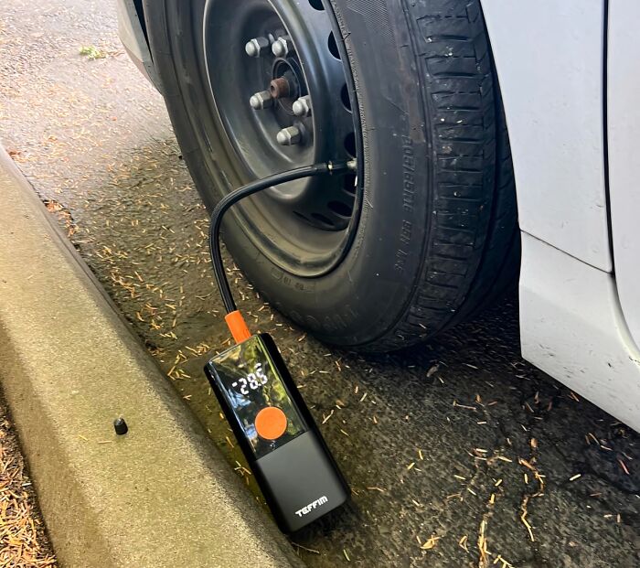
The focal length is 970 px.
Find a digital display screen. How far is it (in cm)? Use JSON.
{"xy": [257, 395], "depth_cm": 82.5}
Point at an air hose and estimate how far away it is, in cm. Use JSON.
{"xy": [217, 224], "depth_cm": 92.5}
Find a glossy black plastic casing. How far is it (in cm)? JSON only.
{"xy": [293, 462], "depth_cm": 81.1}
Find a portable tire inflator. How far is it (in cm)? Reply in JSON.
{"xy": [273, 397], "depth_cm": 82.5}
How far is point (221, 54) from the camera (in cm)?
98.1
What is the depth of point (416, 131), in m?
0.723
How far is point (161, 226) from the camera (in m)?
1.196
